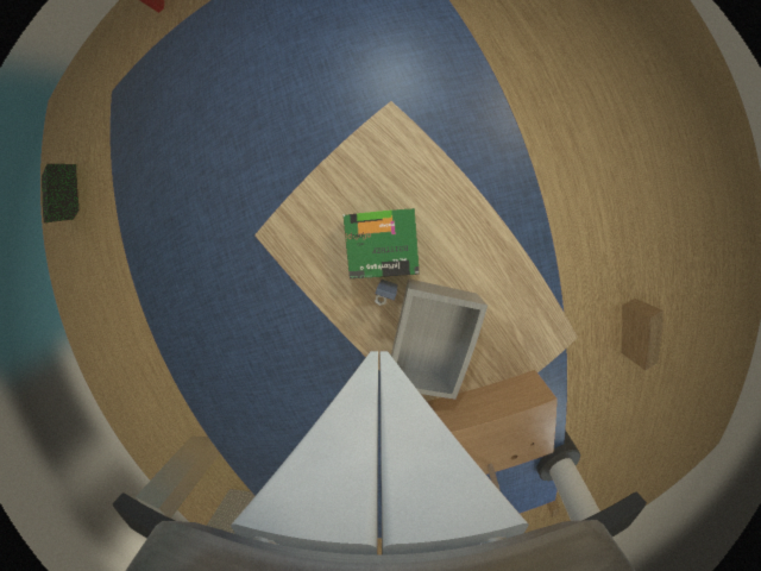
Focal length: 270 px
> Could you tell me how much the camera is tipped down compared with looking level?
76 degrees
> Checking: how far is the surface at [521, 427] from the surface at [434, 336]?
16.5 cm
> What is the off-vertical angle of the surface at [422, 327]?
90 degrees
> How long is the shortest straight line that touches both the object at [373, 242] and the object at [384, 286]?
0.8 cm
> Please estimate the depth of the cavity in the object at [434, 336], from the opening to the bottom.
4.4 cm
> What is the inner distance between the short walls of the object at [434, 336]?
10.8 cm
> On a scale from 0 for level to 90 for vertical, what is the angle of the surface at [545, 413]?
0 degrees
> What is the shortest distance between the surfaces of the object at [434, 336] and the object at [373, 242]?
1.0 cm
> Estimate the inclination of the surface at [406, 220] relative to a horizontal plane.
0 degrees
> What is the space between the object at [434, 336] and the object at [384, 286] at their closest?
1.1 cm
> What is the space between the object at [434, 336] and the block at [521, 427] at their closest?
3.0 cm
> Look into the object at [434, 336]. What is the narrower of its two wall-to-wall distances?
7.3 cm
